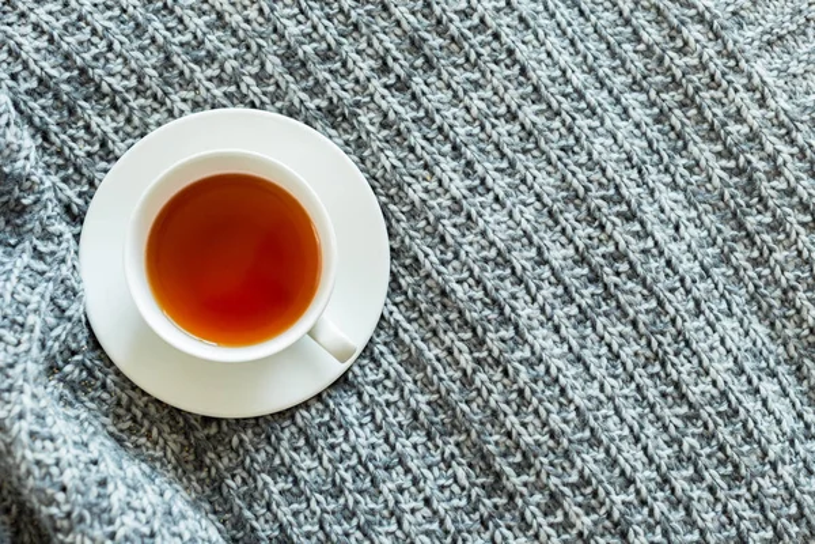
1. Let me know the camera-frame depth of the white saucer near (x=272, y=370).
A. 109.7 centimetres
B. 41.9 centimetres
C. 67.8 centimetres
C.
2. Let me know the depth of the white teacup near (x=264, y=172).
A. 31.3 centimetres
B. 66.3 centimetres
B.
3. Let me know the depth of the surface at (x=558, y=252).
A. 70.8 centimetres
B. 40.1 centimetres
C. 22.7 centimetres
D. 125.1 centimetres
A.
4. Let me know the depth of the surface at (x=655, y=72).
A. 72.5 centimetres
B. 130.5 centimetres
A.
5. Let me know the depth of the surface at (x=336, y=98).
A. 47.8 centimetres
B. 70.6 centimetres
B.
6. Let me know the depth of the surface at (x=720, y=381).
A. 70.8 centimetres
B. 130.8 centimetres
A.
